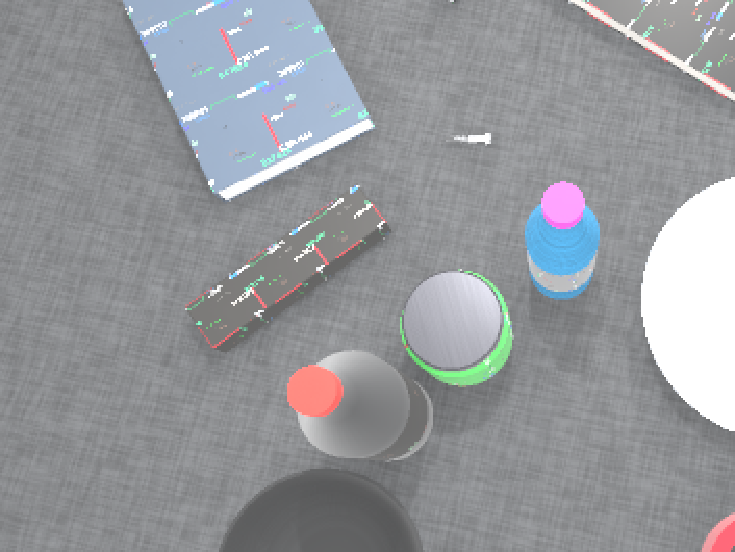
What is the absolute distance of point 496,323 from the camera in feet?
2.650

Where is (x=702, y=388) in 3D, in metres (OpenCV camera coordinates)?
(0.297, 0.102, 0.862)

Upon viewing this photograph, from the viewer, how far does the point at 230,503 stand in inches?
36.67

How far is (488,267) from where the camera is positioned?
0.929m

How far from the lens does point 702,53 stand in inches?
35.78

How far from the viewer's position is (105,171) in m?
1.015

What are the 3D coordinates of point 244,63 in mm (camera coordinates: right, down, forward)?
(-114, -202, 977)

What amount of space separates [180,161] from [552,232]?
1.390 ft

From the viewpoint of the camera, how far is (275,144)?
95.5 cm

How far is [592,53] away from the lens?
3.122ft

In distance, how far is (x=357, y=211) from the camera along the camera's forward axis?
36.40 inches

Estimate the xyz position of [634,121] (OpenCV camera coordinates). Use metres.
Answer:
(0.255, -0.149, 0.931)

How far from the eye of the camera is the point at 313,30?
0.972 metres
